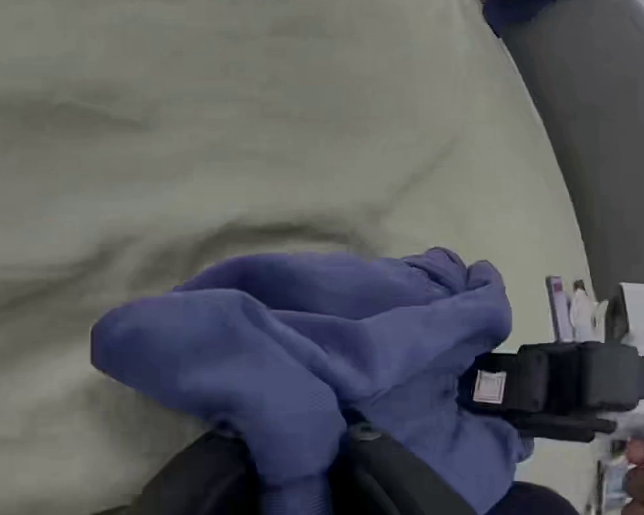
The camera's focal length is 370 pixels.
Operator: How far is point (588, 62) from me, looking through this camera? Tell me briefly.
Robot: About 0.813 m.
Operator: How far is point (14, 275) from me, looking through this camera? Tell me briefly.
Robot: About 0.098 m.
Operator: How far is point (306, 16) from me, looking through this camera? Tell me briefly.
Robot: About 0.251 m.
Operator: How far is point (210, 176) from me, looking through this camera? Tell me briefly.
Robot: About 0.163 m.
